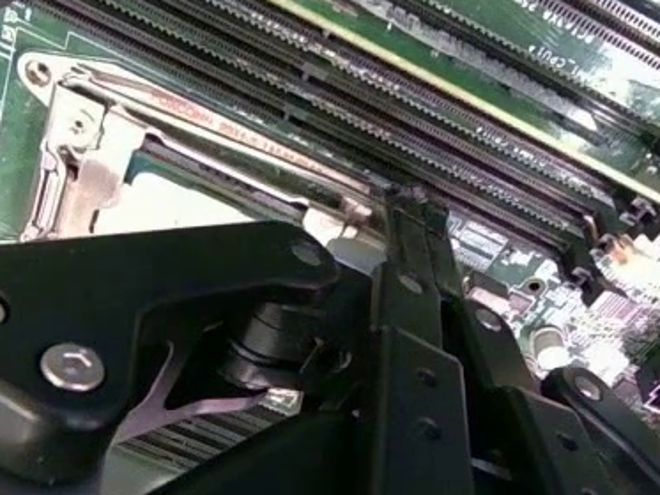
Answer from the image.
**Give me the range from the camera to the point at (197,165).**
Around 0.163 metres

**Kindly provide the distance between the point at (363,101) and the point at (381,347).**
Around 0.070 metres

**Pick the nearer of the point at (381,347) and the point at (363,101).**
The point at (381,347)

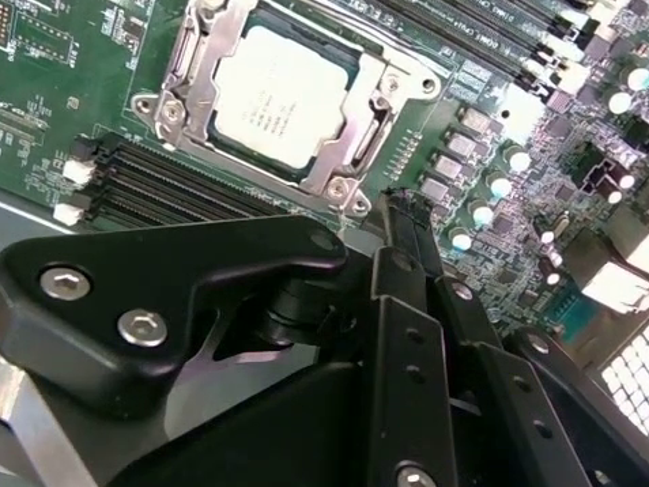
**Give me the range from the camera to the point at (191,67).**
Around 0.200 metres

**Kindly provide the distance between the point at (124,431) and the point at (279,469).**
Around 0.022 metres

**Pick the nearer of the point at (253,407) and the point at (95,129).**
The point at (253,407)

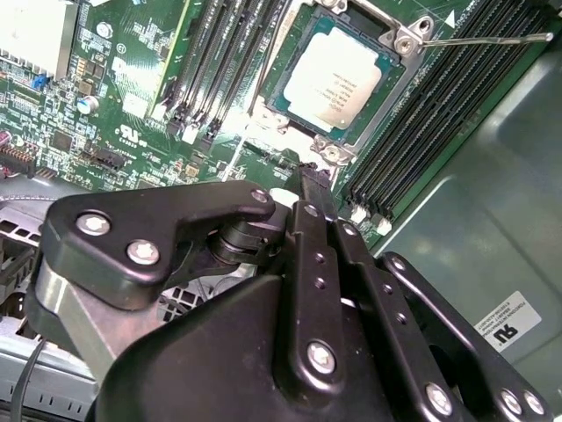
**Give me the range from the camera to the point at (68,137).**
Around 0.220 metres

**Kindly provide the distance between the point at (464,63) and the point at (68,137).**
Around 0.240 metres

**Pick the nearer of the point at (520,133) and the point at (390,370).**
The point at (390,370)

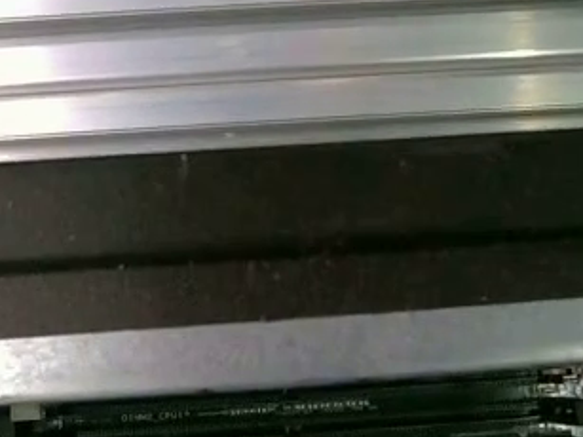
**Give me the range from the camera to the point at (46,426).**
Around 0.188 metres

**Kindly provide the distance between the point at (196,371) and the point at (230,19).**
Around 0.210 metres

**Pick the nearer of the point at (196,371) and the point at (137,92).**
The point at (196,371)

